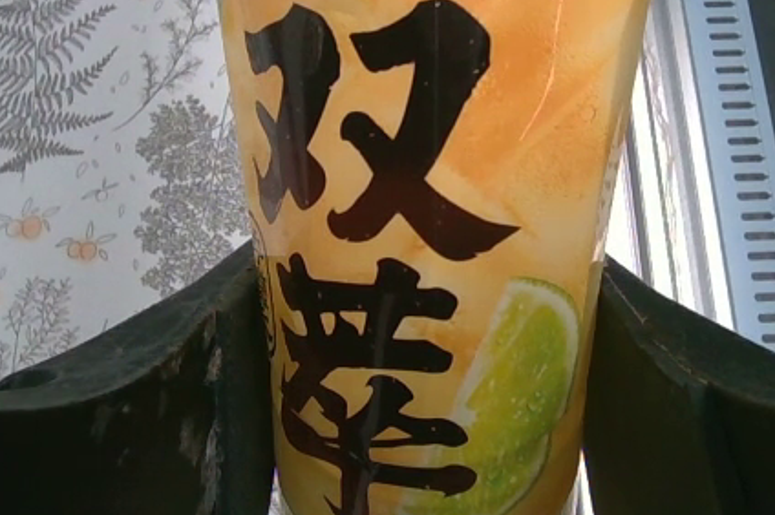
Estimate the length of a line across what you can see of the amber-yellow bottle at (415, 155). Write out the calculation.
Physical span: about 5.0 cm
Endpoints: (242, 155), (616, 155)
Span in the image = 616 - 242 = 374 px
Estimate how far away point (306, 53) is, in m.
0.081
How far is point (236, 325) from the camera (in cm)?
10.1
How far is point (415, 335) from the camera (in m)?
0.090
